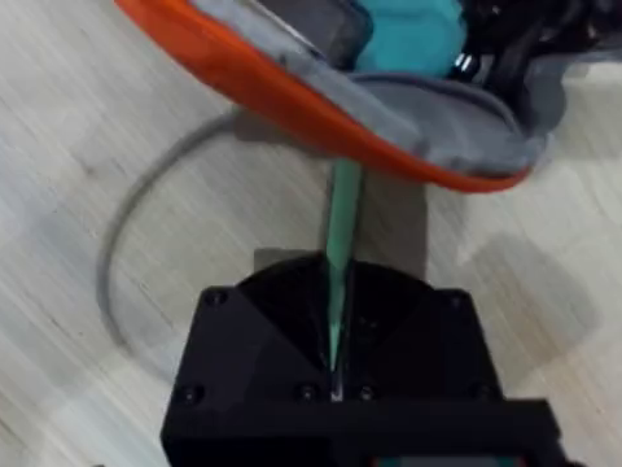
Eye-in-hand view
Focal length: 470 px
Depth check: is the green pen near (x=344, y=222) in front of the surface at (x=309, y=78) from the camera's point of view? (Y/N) N
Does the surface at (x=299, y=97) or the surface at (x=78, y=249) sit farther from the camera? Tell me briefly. That would be the surface at (x=78, y=249).
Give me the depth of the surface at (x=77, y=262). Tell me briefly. Its depth is about 218 millimeters.
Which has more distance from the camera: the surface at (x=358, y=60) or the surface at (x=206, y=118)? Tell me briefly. Farther: the surface at (x=206, y=118)
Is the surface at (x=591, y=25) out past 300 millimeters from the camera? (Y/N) N
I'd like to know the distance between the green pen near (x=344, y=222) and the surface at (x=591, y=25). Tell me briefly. Around 108 millimeters.
